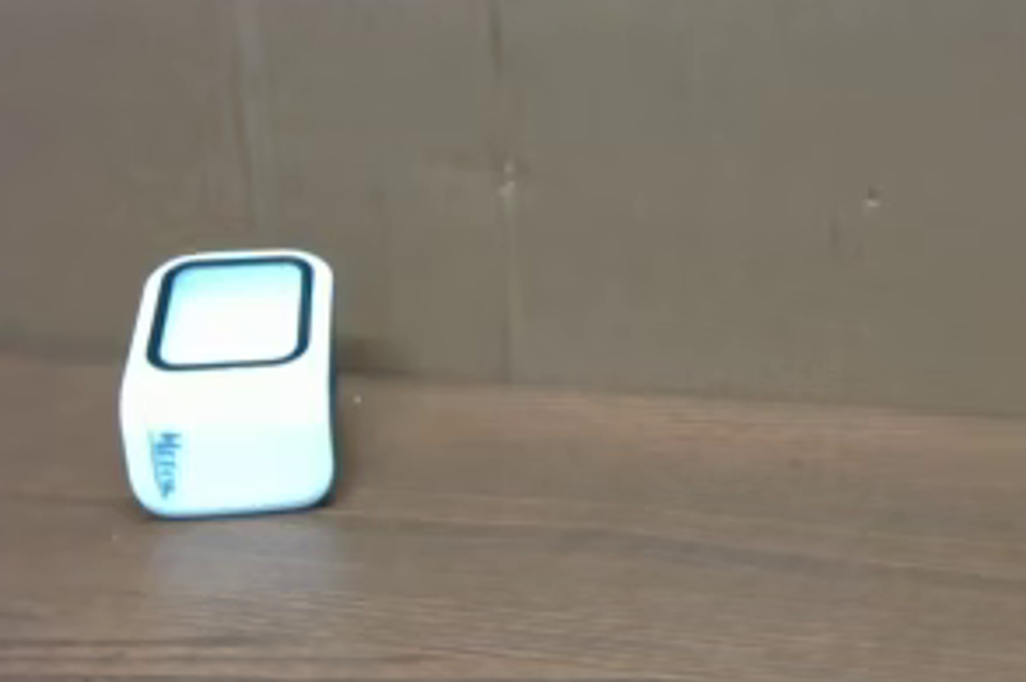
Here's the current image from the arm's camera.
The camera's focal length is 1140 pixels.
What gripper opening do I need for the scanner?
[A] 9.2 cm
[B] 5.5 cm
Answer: A
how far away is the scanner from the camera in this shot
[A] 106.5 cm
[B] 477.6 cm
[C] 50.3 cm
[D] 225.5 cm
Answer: C
